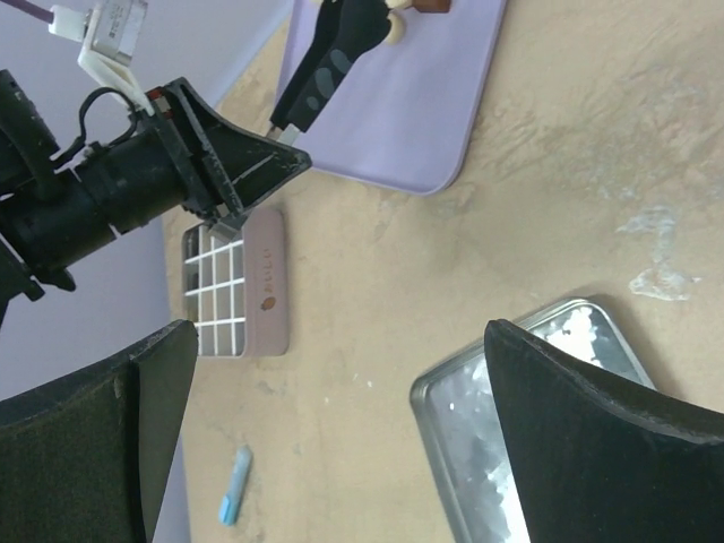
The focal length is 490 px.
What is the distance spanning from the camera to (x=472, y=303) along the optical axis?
39.9 centimetres

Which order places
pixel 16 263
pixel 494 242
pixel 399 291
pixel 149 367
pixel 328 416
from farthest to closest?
1. pixel 328 416
2. pixel 399 291
3. pixel 494 242
4. pixel 16 263
5. pixel 149 367

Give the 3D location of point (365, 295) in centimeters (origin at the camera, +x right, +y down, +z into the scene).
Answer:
(0.4, 2.4, 49.1)

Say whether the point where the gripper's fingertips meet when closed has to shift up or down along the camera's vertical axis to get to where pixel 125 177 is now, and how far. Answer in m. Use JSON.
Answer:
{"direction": "up", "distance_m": 0.077}

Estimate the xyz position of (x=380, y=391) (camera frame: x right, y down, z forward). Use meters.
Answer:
(0.018, 0.116, 0.470)

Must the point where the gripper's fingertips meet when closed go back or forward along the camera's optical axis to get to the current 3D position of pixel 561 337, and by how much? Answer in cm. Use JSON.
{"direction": "forward", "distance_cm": 18.0}

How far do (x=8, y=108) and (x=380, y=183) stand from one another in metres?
0.30

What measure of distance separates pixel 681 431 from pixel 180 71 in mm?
773

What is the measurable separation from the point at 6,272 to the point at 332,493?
0.38 m

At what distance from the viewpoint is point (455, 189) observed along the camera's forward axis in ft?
1.36

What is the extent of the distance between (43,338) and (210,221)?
58.1cm

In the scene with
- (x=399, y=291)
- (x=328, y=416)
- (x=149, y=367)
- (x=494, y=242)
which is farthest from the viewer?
(x=328, y=416)

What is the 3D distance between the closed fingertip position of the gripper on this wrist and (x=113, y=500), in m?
0.07

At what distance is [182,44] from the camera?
659 mm

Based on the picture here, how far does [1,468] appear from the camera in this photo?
6.2 cm

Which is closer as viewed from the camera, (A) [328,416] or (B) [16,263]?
(B) [16,263]

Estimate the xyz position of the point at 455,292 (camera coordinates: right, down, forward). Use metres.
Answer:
(0.077, 0.018, 0.411)

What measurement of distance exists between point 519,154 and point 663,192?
0.343 ft

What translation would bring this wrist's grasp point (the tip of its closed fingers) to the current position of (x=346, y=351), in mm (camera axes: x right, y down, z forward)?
(-9, 65, 360)

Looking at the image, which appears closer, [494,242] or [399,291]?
[494,242]

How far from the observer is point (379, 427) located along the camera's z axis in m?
0.47

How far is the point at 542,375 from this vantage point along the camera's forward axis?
0.352 feet

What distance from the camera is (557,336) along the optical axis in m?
0.33

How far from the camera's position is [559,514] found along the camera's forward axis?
0.326 ft

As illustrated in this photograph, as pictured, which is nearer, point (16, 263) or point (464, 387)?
point (16, 263)

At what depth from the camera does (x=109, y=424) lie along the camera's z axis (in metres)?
0.09

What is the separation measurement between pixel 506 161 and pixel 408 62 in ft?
0.49
